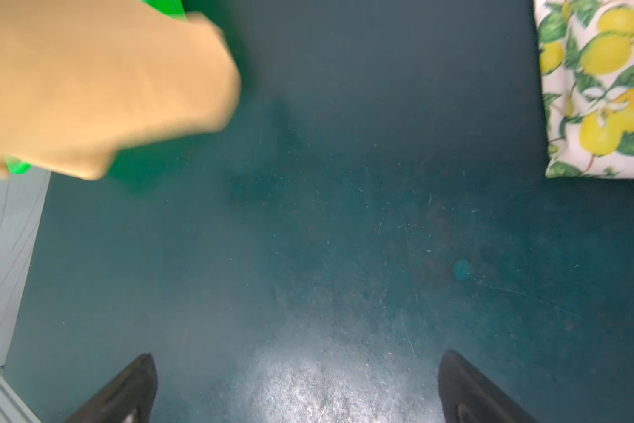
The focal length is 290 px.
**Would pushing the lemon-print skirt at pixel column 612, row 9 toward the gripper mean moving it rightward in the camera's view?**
no

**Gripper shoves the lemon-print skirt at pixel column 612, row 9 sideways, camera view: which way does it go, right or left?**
right

